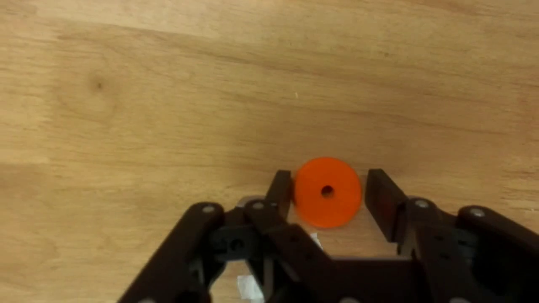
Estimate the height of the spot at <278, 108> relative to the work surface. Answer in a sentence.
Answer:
Relative to the work surface, the height of the spot at <278, 108> is 0 mm.
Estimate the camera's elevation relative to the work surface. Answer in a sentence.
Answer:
The camera is 167 mm above the work surface.
